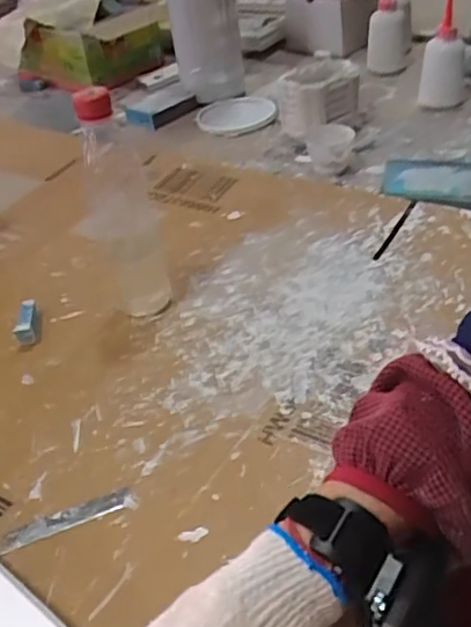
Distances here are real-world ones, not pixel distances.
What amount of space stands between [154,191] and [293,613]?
2.139ft

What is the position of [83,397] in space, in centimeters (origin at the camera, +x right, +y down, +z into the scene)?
(-13.7, 7.6, 58.2)

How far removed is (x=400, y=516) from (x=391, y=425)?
0.050 meters

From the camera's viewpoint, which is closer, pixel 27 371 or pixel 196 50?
pixel 27 371

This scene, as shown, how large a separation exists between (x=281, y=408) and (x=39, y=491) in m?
0.207

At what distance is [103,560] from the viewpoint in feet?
1.492

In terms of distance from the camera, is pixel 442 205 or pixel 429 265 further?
pixel 442 205

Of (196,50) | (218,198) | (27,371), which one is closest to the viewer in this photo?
(27,371)

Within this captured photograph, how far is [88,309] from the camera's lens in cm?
69.6

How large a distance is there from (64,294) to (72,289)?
0.037ft

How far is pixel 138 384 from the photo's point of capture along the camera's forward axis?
23.38 inches

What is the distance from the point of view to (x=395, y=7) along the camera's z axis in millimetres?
1093

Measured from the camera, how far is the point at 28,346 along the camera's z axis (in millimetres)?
647

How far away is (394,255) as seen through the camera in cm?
69.7

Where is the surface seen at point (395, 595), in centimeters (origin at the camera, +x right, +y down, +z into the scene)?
(8.3, 14.7, 33.3)

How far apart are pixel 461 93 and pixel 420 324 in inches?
21.78

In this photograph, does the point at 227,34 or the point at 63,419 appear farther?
the point at 227,34

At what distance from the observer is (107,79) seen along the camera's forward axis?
3.923 feet

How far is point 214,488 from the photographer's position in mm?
492

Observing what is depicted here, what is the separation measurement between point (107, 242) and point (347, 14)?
0.707 meters

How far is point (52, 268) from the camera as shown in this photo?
0.759 m

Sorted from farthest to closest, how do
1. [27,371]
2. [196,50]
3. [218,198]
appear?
[196,50]
[218,198]
[27,371]

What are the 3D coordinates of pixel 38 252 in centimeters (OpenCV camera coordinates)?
(-24.2, -7.5, 80.0)
